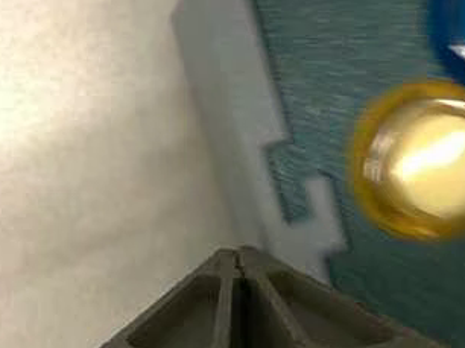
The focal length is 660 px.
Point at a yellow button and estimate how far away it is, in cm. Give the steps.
Pixel: (430, 158)
Edge pixels: (419, 82), (436, 240)
Span in the image = √((436 - 419)² + (240 - 82)²) = 159 px
Physical span ≈ 3.4 cm
Depth = focal length × physical span / span in the image = 660 × 3.4 / 159 = 14.1 cm
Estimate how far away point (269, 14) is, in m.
0.136
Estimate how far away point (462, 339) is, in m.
0.145
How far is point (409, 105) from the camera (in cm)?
13.7
